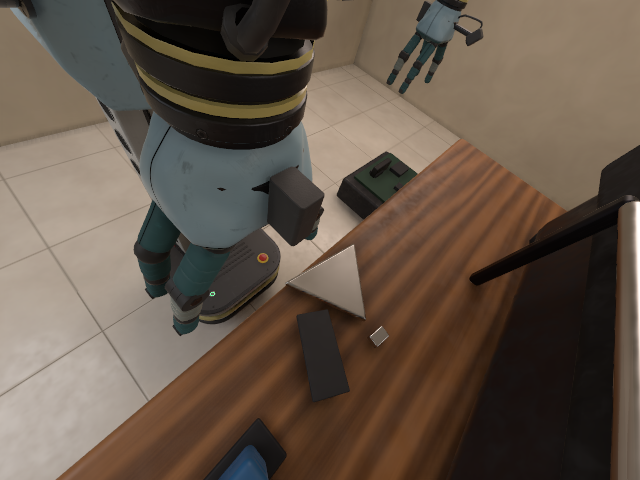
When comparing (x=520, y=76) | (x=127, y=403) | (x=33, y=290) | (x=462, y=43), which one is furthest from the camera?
(x=462, y=43)

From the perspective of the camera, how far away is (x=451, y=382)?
0.414m

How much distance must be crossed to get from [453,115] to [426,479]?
3.013m

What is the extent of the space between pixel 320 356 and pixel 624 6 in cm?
288.3

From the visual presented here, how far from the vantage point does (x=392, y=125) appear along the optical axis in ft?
7.785

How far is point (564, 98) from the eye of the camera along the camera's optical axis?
6.308 ft

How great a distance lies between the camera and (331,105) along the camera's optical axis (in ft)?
7.528

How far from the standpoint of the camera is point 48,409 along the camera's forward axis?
816mm

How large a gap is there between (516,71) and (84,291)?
3.342 metres

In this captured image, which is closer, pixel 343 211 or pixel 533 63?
pixel 343 211

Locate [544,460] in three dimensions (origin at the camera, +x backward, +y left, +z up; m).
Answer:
(-0.243, -0.232, -0.228)

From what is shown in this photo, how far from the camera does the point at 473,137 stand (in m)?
2.486

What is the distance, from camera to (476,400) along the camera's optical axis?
0.380 m

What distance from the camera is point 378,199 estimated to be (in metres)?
1.496

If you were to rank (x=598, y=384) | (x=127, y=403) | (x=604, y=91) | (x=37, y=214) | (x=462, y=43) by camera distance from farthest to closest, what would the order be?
1. (x=462, y=43)
2. (x=604, y=91)
3. (x=37, y=214)
4. (x=127, y=403)
5. (x=598, y=384)

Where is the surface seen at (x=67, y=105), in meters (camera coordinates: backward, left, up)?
(-1.348, 1.448, 0.771)

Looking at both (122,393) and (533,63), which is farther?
(533,63)

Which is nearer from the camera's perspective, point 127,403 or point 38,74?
point 127,403

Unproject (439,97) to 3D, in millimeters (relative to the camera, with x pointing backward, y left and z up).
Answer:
(-2501, -1271, 1516)

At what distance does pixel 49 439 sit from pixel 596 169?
3.713 meters

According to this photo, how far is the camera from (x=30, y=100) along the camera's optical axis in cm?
123.5

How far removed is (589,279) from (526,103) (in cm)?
259.7

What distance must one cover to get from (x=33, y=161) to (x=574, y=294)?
2.215 metres
